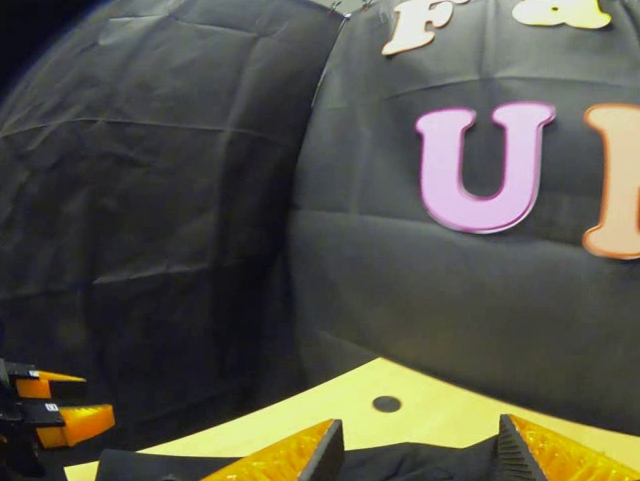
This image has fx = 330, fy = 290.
- range to pixel (578, 161): 43cm
- farther from lens, pixel (501, 176) or pixel (571, 214): pixel (501, 176)
- shallower of pixel (333, 227) and pixel (275, 455): pixel (275, 455)
- straight-line distance pixel (397, 268) to pixel (275, 455): 66cm
- pixel (361, 361) distance from viewpoint: 81cm
- pixel (397, 268) z distance from camera: 73cm
